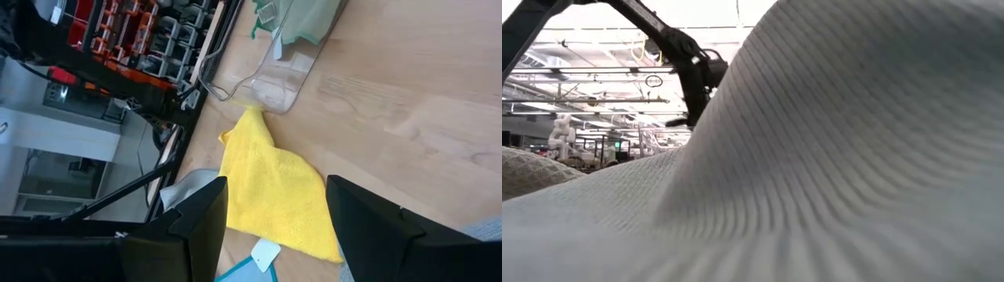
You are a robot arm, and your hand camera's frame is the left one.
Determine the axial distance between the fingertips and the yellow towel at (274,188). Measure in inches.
around 8.5 in

